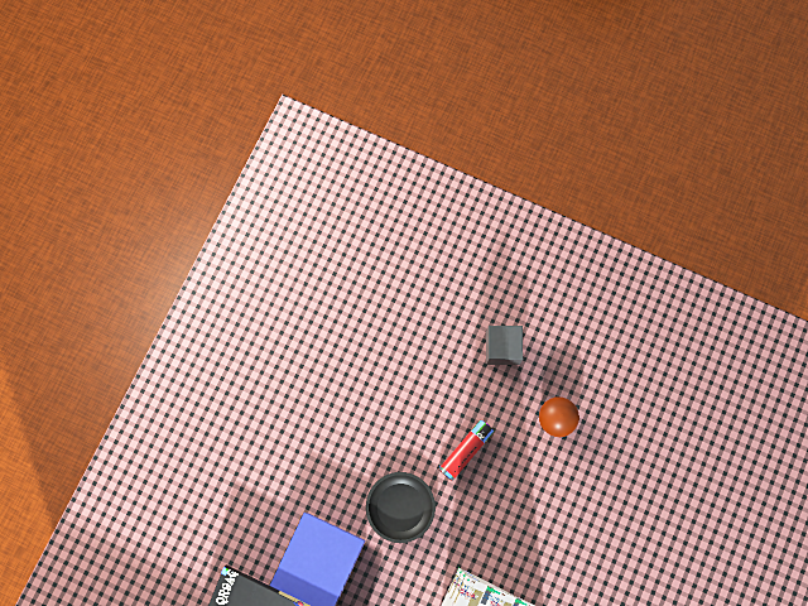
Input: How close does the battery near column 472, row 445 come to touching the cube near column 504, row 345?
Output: approximately 58 millimeters
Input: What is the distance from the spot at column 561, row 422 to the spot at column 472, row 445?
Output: approximately 90 millimeters
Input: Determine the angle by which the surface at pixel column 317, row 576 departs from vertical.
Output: approximately 90°
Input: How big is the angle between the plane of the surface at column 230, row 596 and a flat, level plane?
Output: approximately 24°
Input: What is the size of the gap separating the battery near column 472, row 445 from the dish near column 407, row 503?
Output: approximately 19 millimeters
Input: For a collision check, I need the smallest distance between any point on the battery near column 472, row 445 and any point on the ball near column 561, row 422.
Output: approximately 46 millimeters
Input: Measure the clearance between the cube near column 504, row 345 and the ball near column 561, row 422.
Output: approximately 46 millimeters
